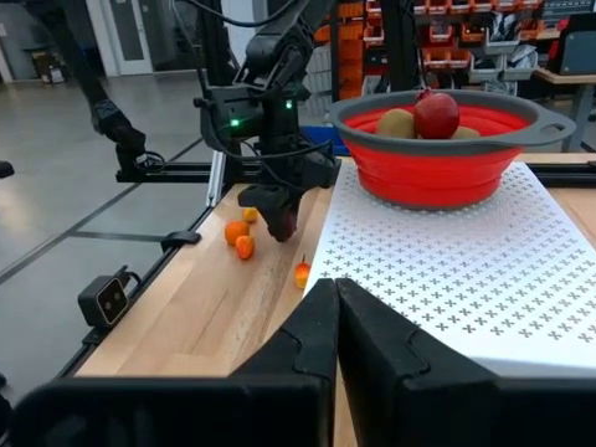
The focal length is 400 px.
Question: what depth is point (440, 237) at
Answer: 33.8 cm.

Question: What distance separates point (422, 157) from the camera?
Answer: 32.7 cm.

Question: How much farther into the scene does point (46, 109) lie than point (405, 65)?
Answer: 504.0 cm.

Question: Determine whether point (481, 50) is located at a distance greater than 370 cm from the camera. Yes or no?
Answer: No.

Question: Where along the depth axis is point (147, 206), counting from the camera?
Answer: 295.0 cm.

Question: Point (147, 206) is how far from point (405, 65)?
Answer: 263.9 cm.

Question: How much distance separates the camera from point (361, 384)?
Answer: 7.6 cm.

